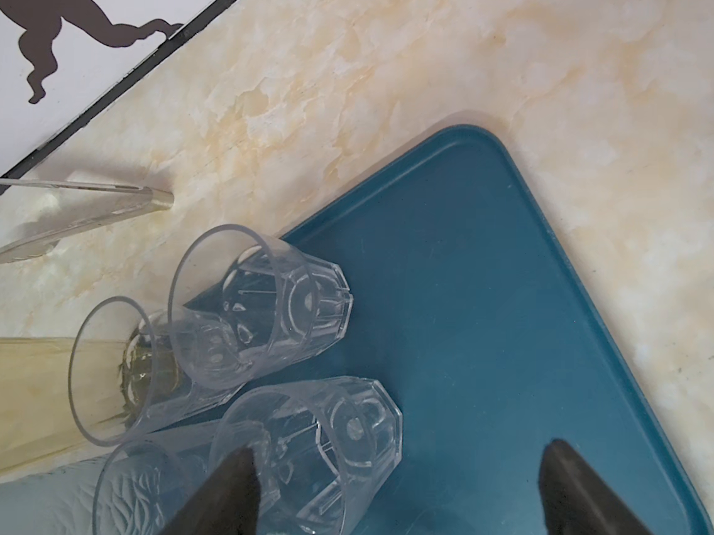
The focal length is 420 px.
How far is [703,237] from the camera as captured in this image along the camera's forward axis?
20.9 cm

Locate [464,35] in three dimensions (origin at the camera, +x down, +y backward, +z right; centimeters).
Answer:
(-15.3, -27.8, 7.5)

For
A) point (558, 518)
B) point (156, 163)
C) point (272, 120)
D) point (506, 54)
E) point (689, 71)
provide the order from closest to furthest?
point (558, 518), point (689, 71), point (506, 54), point (272, 120), point (156, 163)

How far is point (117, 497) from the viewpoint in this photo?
300 millimetres

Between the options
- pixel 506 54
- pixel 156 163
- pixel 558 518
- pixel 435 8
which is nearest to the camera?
pixel 558 518

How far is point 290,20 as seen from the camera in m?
0.353

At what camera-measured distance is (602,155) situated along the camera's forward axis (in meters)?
0.234

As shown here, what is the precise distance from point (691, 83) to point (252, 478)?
275mm

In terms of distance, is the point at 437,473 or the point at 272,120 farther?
the point at 272,120

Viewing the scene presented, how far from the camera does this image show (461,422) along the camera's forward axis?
10.47 inches

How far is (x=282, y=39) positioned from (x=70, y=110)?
0.310 meters

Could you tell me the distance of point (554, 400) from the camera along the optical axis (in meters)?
0.240

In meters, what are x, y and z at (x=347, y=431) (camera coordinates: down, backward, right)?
(0.077, -0.227, -0.003)

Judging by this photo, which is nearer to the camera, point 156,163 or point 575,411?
point 575,411

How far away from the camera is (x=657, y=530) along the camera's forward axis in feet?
0.707

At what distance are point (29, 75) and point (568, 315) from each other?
0.560 m

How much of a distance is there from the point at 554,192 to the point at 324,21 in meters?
0.227

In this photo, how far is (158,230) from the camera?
41.5 centimetres

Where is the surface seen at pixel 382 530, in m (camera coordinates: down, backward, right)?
(0.156, -0.288, 0.018)

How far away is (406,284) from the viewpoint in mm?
287

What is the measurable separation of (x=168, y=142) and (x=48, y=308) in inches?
8.73

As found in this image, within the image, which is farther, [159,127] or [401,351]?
[159,127]

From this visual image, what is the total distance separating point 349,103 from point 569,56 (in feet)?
0.523
